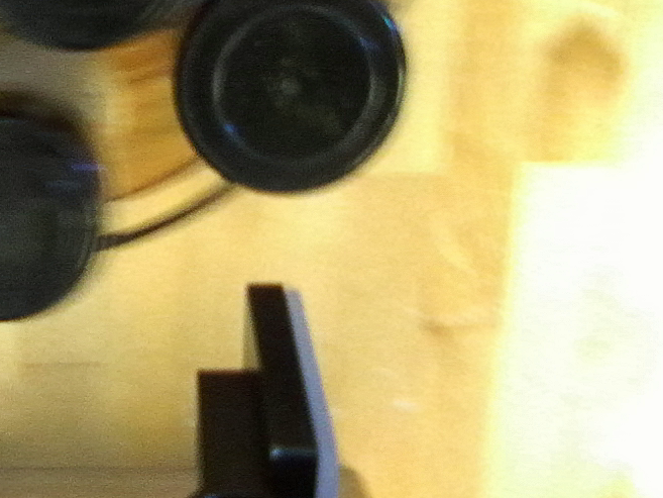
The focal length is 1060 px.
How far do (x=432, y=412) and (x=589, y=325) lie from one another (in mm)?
63

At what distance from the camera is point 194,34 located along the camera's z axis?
199 mm

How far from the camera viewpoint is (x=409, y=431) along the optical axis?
39.6 cm

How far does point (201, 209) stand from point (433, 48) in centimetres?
8.9

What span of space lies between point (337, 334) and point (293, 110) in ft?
0.59

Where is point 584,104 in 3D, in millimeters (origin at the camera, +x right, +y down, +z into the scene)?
(80, -47, 359)

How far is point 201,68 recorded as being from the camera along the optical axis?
0.20 meters

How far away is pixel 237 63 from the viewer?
19.8cm

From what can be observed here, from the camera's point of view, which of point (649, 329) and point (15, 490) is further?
point (649, 329)

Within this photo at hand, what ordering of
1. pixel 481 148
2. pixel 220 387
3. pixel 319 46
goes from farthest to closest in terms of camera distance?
pixel 481 148
pixel 319 46
pixel 220 387

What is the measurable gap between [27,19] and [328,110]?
2.33 inches

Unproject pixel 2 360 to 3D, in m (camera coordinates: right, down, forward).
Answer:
(-0.114, 0.039, 0.356)

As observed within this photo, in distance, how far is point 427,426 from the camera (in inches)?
15.59

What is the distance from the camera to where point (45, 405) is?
365mm

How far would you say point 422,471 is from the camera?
1.323 feet

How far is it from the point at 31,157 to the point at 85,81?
10.7 cm

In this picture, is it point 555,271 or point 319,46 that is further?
point 555,271

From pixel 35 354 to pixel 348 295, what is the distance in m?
0.11

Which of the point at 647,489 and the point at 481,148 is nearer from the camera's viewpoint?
the point at 481,148

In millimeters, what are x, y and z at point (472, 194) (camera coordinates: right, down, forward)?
(45, -18, 364)

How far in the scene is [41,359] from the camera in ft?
1.18

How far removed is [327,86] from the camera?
20.3cm

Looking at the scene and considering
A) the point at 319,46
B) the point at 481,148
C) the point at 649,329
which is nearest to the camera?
the point at 319,46
